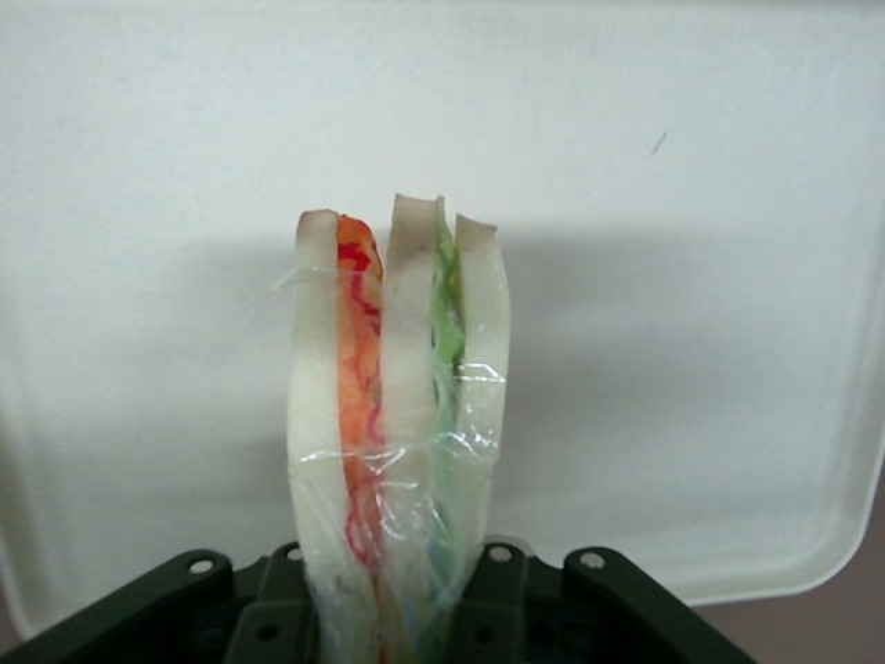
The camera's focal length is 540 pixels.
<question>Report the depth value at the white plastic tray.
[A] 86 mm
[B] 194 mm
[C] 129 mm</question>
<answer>B</answer>
